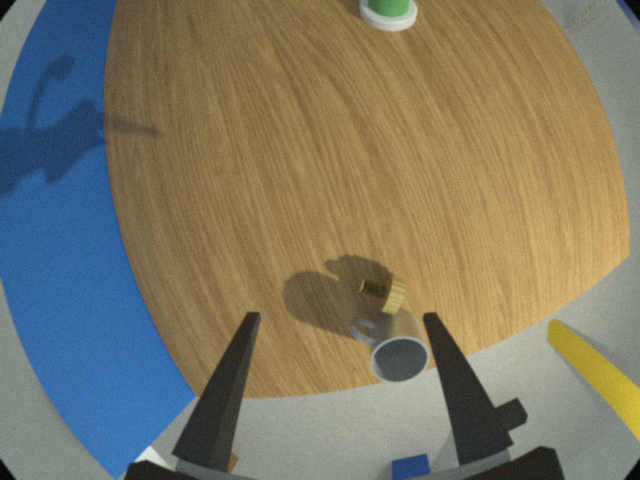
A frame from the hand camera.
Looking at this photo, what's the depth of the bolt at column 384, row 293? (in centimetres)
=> 28.8 cm
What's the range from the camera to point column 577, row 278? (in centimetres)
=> 24.6 cm
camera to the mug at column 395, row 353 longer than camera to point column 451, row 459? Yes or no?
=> no
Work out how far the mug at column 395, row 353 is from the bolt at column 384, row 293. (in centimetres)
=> 10.8 cm
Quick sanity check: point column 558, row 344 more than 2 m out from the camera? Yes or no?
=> no
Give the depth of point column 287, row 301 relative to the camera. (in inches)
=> 13.8 in
